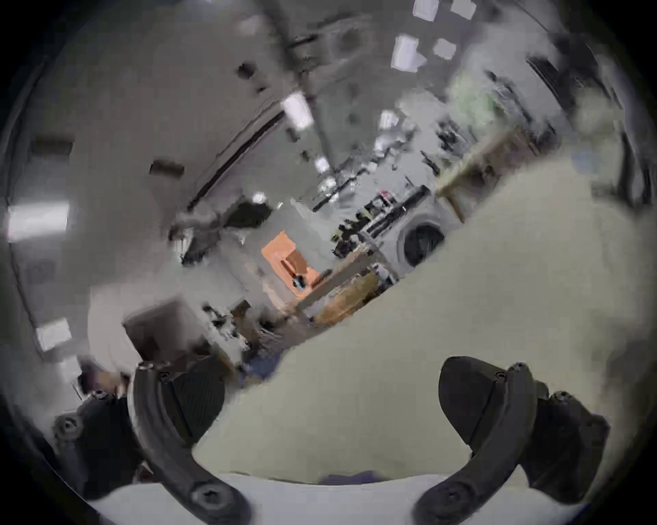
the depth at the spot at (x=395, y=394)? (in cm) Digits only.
32.4
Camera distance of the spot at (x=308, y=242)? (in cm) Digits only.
631.1
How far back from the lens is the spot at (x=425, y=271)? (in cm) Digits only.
76.7
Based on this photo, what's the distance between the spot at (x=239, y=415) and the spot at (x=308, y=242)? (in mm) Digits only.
5898
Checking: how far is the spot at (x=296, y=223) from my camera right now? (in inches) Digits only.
246.4
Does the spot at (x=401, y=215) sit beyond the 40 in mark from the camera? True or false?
true
